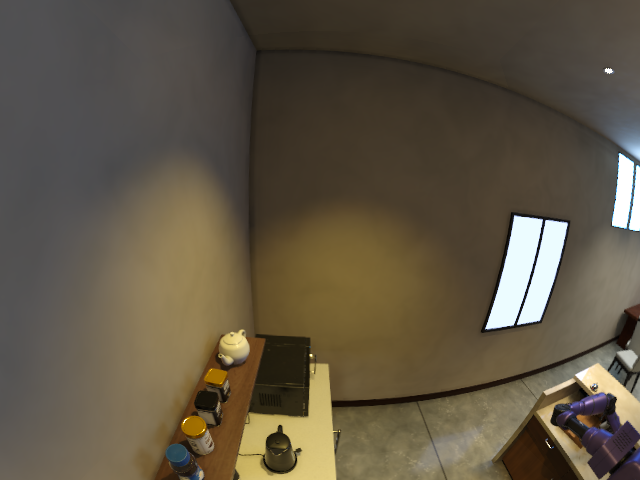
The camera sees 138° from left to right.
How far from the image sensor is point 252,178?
1796 millimetres

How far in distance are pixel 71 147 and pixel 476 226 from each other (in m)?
2.372

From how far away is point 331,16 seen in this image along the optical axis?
1081 millimetres

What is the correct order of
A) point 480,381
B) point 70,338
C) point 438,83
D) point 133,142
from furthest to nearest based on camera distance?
1. point 480,381
2. point 438,83
3. point 133,142
4. point 70,338

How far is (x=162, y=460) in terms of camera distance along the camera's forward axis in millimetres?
538

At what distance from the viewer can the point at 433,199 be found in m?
1.859

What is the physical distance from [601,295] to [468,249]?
2959 mm

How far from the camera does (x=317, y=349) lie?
7.202 feet

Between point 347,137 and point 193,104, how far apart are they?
1144mm

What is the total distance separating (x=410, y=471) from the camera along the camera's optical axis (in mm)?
1594

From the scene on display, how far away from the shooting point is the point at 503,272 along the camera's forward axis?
6.688 feet

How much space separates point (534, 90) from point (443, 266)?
1722 mm

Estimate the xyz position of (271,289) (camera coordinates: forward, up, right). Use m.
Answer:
(2.028, -0.386, -0.378)

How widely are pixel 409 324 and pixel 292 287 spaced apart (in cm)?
106.6

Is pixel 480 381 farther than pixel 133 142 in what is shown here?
Yes

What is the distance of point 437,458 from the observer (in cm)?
168.3

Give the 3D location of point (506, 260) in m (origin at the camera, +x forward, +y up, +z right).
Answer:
(2.007, -0.187, 1.699)

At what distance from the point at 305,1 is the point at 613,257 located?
15.030 feet

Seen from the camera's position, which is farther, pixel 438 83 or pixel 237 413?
pixel 438 83

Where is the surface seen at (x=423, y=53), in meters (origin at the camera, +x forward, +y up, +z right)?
(1.401, 1.267, 0.703)

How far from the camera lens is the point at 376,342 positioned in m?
2.190

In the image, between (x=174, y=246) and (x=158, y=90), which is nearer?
(x=158, y=90)

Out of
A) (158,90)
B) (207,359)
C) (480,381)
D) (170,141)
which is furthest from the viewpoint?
(480,381)
